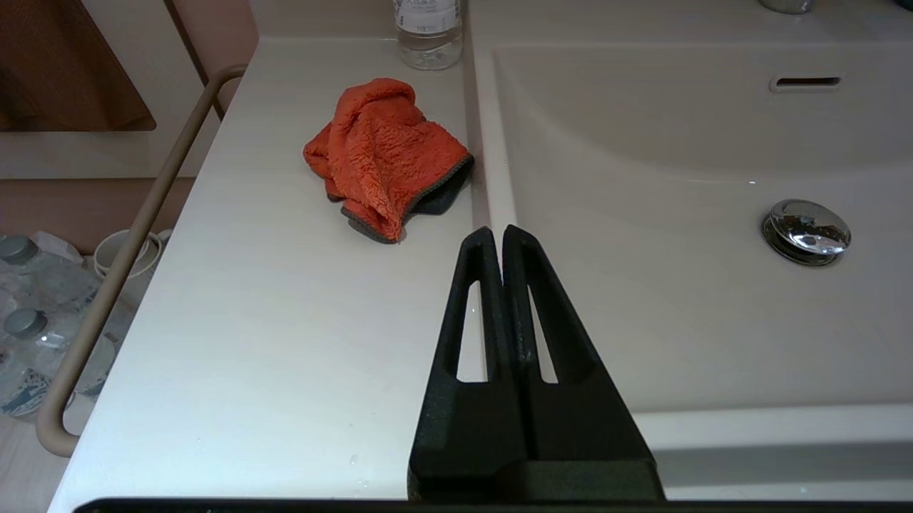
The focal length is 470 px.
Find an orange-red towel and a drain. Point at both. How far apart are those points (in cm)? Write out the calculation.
Orange-red towel: pixel (391, 164), depth ~ 32.6 cm
Drain: pixel (803, 230), depth ~ 41.3 cm
Difference across the image ~ 35.6 cm
Depth difference = 41.3 - 32.6 = 8.7 cm
Straight-line distance = sqrt(difference across the image**2 + depth difference**2) = sqrt(35.6**2 + 8.7**2) = 36.6 cm
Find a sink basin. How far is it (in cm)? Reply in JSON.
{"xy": [682, 112], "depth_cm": 44.0}
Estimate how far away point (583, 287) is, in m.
0.36
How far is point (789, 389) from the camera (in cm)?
32.4
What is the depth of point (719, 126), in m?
0.45
